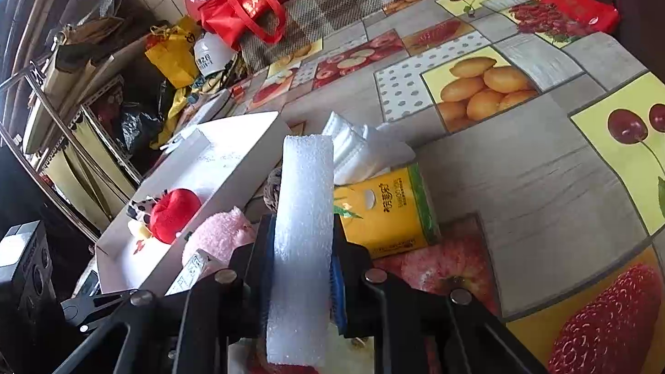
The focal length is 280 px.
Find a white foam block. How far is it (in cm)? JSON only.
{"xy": [303, 243], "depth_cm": 8.5}
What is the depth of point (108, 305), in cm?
14.4
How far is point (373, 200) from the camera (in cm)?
17.0
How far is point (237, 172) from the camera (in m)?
0.285
